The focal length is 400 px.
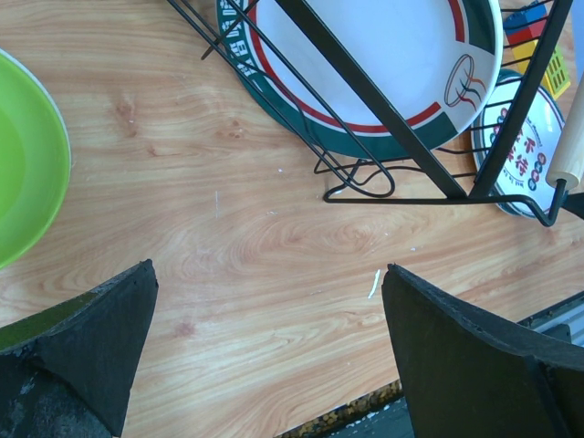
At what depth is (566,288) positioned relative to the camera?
0.662m

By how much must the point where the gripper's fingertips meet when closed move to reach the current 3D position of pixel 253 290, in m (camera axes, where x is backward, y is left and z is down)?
(-0.194, 0.025, 0.044)

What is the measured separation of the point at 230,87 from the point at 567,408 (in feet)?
1.074

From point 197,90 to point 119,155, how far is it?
0.085 m

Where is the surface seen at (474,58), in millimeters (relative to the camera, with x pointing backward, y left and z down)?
(-245, -111, -98)

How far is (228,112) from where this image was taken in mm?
337

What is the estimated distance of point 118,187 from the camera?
0.284 m

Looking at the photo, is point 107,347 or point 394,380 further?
point 394,380

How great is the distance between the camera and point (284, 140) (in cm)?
36.8

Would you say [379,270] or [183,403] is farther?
[379,270]

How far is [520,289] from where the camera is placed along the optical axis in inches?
22.96

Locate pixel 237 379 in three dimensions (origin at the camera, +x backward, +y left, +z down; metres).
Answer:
(-0.330, 0.046, 0.136)

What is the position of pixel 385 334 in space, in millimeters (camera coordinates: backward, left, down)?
(-429, -100, 125)

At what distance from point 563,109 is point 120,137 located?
720 millimetres

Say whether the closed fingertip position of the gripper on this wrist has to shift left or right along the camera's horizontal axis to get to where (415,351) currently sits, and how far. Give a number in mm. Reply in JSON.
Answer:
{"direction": "right", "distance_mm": 45}

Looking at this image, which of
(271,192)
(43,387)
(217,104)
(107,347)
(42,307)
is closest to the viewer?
(43,387)

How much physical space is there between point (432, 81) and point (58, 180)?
25.8cm

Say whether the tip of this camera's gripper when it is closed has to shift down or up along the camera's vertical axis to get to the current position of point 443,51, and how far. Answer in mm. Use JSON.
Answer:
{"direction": "up", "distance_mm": 126}

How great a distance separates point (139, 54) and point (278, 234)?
0.186m

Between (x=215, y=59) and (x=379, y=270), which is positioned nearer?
(x=215, y=59)

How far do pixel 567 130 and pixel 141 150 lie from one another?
0.294 metres

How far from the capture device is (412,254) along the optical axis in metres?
0.458

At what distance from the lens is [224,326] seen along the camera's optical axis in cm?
32.6

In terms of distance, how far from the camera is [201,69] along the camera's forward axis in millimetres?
325

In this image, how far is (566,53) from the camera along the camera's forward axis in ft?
2.300

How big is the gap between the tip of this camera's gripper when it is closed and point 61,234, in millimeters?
188

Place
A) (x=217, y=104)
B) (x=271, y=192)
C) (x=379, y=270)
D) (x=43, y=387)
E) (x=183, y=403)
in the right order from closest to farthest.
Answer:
(x=43, y=387)
(x=183, y=403)
(x=217, y=104)
(x=271, y=192)
(x=379, y=270)
